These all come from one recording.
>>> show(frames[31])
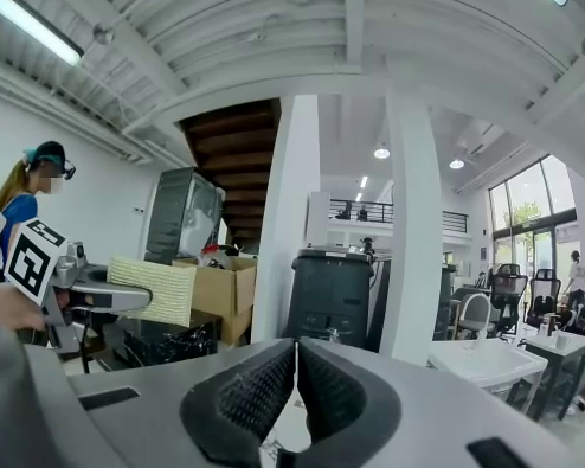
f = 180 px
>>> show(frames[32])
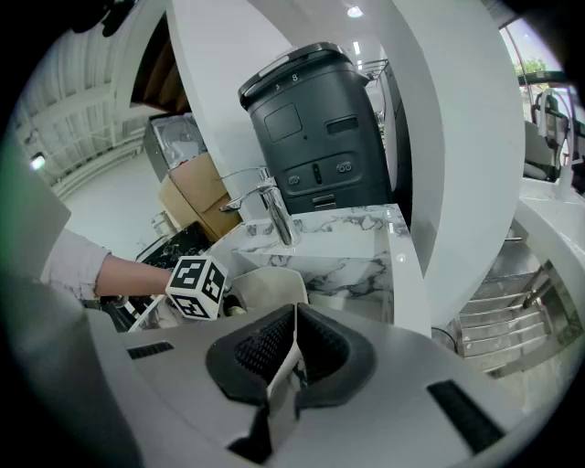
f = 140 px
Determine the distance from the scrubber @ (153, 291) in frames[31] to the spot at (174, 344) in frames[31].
Around 25.5 inches
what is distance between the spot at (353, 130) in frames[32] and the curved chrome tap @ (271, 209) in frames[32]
Around 17.9 inches
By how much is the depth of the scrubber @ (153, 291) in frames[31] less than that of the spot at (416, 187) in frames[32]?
4.5 inches
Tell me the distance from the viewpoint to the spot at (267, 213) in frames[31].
Around 50.3 inches
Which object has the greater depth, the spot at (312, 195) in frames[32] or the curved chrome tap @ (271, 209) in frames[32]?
The spot at (312, 195) in frames[32]
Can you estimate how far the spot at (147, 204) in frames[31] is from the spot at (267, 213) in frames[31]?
Around 124.2 inches
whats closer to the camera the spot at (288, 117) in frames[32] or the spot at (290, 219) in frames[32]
The spot at (290, 219) in frames[32]
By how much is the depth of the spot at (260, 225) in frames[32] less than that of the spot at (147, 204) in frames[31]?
100.9 inches
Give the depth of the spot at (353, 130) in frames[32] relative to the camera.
Around 16.5 inches
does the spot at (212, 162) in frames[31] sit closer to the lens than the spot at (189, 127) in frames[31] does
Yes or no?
No
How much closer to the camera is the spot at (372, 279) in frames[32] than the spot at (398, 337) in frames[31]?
20.5 inches
